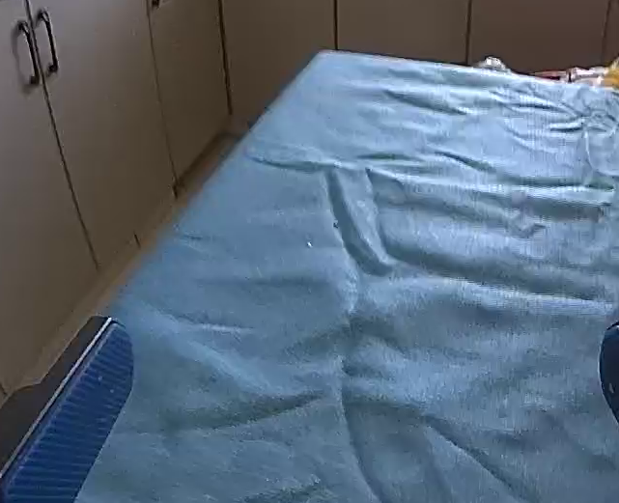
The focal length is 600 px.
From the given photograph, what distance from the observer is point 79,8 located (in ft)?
3.508

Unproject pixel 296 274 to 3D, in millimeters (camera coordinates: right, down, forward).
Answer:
(-8, 15, 372)

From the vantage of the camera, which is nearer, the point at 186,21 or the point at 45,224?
the point at 45,224

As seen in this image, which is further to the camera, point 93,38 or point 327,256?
point 93,38

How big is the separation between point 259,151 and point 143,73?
100.4cm

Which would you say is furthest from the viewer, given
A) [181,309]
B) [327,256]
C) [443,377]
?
[327,256]

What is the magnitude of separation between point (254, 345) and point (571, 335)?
18.1 cm

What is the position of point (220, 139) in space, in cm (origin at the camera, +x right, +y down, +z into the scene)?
(-28.8, -35.3, 186.9)

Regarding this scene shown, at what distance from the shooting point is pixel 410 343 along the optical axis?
0.327 meters

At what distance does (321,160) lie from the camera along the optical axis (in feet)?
1.538

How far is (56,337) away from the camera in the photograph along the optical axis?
122.7cm

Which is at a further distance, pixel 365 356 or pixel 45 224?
pixel 45 224

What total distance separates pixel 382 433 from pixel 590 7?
1.399m

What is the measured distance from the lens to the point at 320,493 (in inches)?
10.24

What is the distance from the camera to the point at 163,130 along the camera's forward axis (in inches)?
59.70

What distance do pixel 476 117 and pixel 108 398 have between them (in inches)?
18.78

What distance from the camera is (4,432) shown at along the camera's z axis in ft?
0.260

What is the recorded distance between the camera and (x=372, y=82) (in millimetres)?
577

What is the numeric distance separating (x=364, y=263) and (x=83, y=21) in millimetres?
987

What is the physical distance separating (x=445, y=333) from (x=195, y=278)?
156 millimetres

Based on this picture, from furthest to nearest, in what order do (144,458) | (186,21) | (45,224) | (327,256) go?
(186,21) > (45,224) > (327,256) > (144,458)

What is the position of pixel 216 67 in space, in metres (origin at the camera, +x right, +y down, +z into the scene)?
(-0.288, -0.549, 1.722)

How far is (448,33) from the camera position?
1474mm
